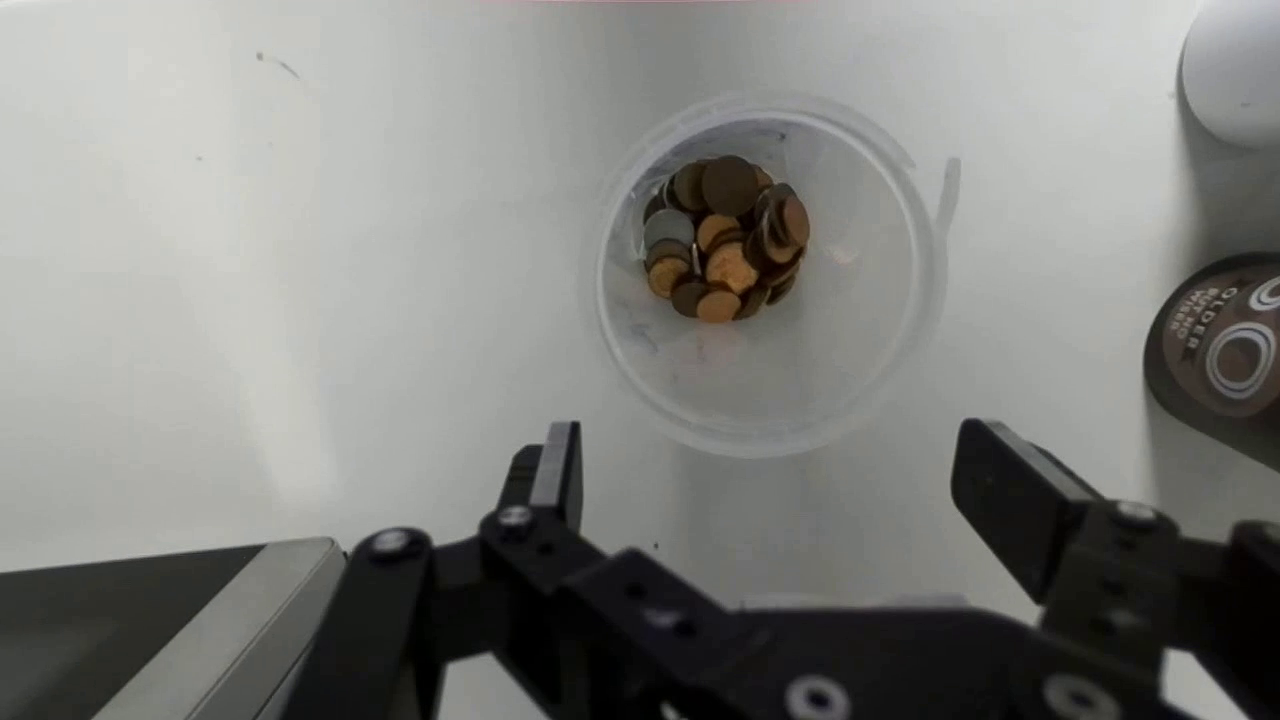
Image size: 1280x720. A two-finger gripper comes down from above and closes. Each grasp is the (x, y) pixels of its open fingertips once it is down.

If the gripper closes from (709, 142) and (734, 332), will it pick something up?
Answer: Yes

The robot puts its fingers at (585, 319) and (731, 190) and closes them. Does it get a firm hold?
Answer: No

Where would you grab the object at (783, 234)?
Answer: [[644, 304], [798, 173]]

